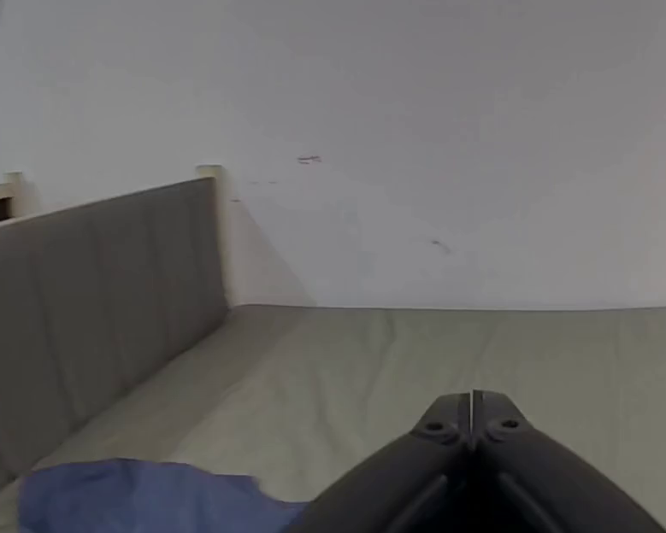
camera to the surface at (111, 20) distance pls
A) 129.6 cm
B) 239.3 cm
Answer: A)
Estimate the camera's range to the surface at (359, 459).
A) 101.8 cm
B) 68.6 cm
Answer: B)
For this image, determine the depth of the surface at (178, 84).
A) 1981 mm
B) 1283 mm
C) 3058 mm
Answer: B)
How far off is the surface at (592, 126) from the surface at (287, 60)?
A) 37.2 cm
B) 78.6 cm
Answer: B)
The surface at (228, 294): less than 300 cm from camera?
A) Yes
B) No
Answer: A)
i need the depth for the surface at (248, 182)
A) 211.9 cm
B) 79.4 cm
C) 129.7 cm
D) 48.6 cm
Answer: C)
